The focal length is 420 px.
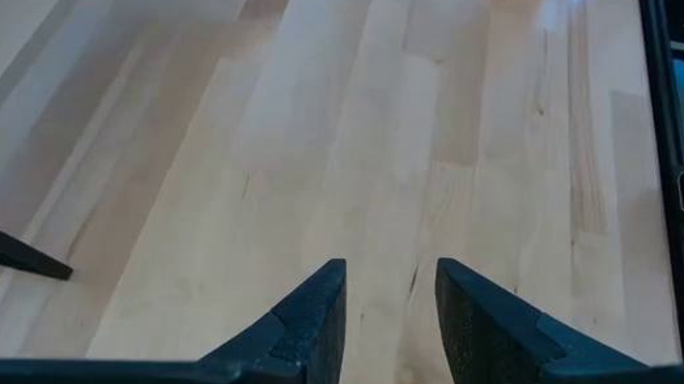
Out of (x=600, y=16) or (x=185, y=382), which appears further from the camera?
(x=600, y=16)

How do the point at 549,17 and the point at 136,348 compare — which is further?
the point at 549,17

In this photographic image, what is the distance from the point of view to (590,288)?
37.0 centimetres

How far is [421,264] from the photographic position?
371 mm

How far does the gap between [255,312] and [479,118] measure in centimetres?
29.6

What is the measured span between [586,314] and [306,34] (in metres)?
0.400

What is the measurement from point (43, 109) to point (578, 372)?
502 millimetres

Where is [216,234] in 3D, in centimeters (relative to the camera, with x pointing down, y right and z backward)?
(3.8, -11.0, -37.4)

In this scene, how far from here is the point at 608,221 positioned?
0.400 m

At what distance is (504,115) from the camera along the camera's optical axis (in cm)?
44.8

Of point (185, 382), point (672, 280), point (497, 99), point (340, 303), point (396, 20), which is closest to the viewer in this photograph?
point (185, 382)

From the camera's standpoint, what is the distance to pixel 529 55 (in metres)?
0.488

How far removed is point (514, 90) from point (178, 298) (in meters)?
0.399

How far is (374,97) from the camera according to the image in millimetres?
449

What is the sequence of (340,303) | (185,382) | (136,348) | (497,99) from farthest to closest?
(497,99)
(136,348)
(340,303)
(185,382)

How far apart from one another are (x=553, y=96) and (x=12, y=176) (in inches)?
21.59

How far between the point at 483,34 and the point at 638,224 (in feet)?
0.876

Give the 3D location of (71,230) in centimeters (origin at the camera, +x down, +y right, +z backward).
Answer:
(3.4, -23.5, -36.8)

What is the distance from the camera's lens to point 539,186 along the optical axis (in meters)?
0.413

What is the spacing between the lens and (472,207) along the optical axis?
0.399m

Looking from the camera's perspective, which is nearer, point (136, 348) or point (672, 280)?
point (136, 348)

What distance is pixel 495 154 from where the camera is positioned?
0.426 m

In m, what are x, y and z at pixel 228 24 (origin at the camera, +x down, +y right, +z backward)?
(-0.190, -0.129, -0.483)
